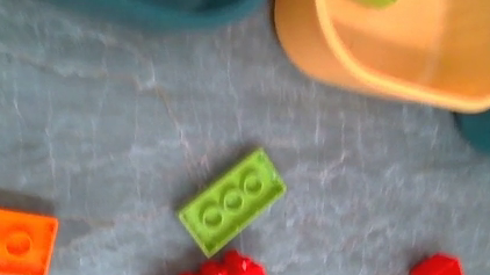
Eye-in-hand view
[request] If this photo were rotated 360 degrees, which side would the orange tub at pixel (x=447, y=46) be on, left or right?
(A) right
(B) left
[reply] (A)
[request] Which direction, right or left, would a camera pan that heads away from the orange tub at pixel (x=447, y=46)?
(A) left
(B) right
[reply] (A)
